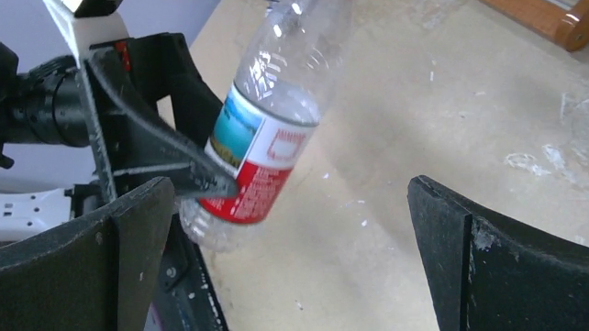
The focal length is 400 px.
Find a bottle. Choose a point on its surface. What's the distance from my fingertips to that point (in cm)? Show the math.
Where the fingertips would meet: at (290, 182), depth ≈ 15.0 cm
Bottle: at (280, 95), depth ≈ 23.8 cm
Ahead = object depth − fingertip depth = 23.8 − 15.0 = 8.8 cm
Right of the fingertips ≈ -0.7 cm
Down from the fingertips ≈ -4.2 cm
Total distance = √(ahead² + right² + down²) = √(8.8² + (-0.7)² + (-4.2)²) = 9.8 cm
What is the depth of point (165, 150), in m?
0.253
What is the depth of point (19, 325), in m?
0.066
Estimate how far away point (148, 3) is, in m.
0.659
